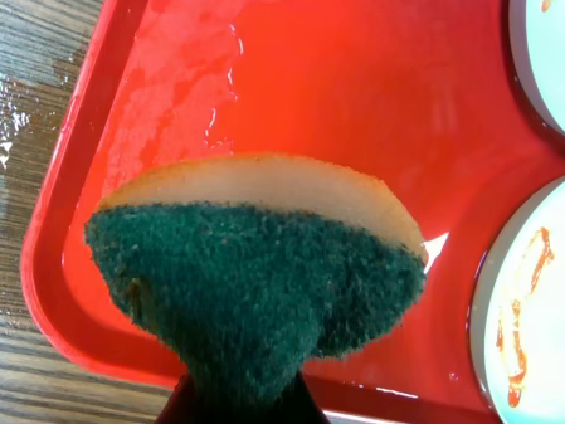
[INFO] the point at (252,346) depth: 66 mm
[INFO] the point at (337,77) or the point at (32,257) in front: the point at (32,257)
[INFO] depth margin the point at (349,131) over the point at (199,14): 32 mm
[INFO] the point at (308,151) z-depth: 201 mm
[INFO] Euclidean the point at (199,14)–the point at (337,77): 71 mm
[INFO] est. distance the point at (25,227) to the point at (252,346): 140 mm
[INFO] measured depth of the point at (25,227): 161 mm
